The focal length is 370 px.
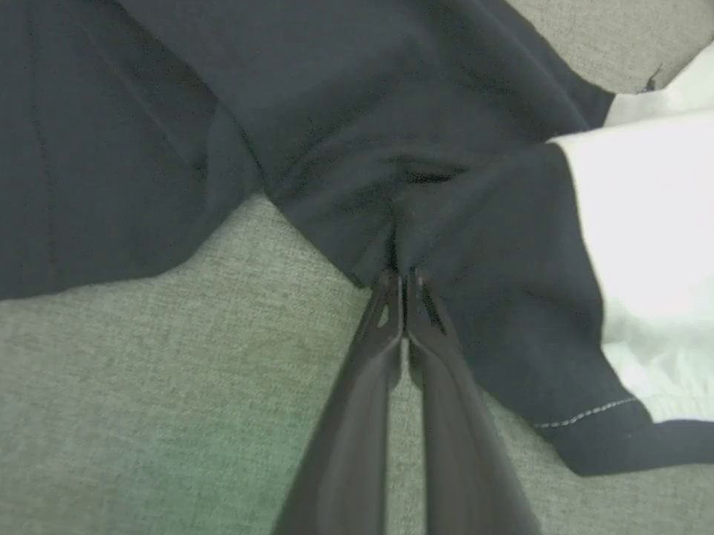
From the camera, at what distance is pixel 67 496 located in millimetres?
100

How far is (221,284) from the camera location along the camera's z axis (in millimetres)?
115

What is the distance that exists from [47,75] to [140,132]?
0.032 meters

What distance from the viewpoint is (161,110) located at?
121mm

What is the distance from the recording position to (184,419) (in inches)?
4.20

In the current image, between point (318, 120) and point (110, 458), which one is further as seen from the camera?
point (318, 120)

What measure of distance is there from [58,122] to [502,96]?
5.99 inches

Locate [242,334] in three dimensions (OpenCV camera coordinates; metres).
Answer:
(-0.034, 0.020, 0.113)

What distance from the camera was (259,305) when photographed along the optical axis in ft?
0.378

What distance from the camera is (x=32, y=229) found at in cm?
10.8

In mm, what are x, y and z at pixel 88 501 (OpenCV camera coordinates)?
(-71, 62, 100)

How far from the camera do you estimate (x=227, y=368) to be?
110 millimetres

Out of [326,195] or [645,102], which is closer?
[326,195]

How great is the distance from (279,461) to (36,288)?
0.082m

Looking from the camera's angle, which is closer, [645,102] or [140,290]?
[140,290]

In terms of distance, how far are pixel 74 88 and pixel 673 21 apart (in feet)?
0.902

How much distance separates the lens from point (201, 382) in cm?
10.9

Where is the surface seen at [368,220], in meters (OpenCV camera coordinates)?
(0.004, -0.017, 0.127)

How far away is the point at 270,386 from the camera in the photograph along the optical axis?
0.363 ft

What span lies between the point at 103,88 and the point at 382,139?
0.092 meters

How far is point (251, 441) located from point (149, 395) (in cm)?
3.1
